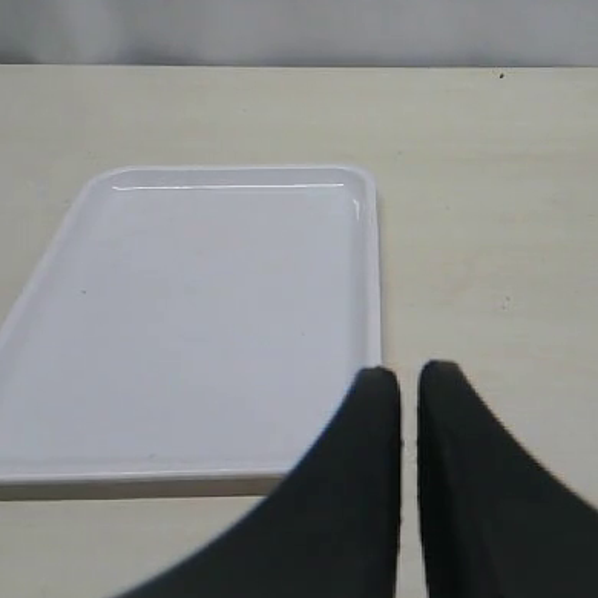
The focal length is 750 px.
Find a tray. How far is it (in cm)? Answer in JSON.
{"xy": [190, 328], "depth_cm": 41.8}
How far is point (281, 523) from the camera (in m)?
0.071
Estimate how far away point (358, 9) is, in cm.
68.6
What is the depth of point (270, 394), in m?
0.379
